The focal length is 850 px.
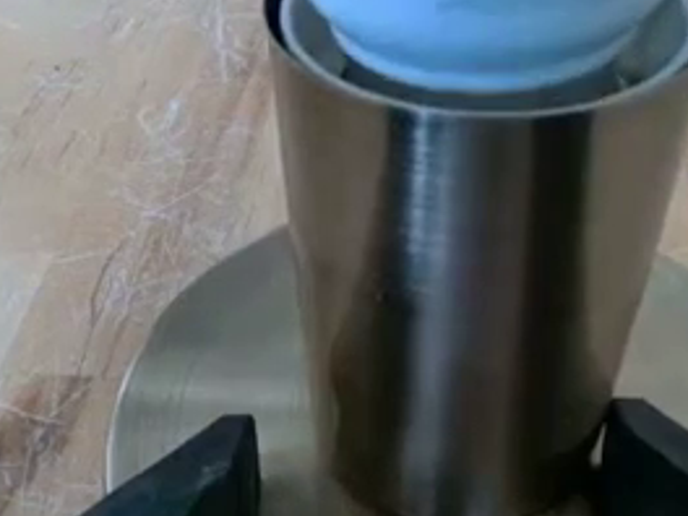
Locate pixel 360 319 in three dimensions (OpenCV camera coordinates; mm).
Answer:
(2, 6, 84)

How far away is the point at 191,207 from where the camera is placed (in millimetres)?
172

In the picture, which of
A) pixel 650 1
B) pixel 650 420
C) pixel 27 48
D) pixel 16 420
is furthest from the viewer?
pixel 27 48

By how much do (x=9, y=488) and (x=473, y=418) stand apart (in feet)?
0.241

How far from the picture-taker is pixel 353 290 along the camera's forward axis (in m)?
0.082

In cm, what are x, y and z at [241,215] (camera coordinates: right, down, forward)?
(-2.1, -0.8, 16.9)

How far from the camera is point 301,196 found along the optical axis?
0.081m

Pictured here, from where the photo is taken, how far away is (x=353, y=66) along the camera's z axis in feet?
0.234

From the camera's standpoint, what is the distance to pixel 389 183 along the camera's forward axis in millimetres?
71

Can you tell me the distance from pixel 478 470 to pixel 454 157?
41mm

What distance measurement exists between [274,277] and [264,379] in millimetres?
23

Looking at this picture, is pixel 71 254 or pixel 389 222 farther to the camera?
pixel 71 254

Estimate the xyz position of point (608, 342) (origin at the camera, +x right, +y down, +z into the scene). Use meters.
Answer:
(0.028, 0.009, 0.087)

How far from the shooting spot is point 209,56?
21.9 centimetres

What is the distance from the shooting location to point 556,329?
80mm

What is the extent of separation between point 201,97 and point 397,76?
0.465 ft

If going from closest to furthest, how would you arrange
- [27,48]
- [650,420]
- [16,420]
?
[650,420], [16,420], [27,48]

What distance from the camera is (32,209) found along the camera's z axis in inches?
6.84

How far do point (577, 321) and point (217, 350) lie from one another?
62 mm

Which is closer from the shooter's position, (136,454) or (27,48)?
(136,454)

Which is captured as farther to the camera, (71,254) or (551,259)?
(71,254)

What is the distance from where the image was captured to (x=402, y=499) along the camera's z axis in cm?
9.8
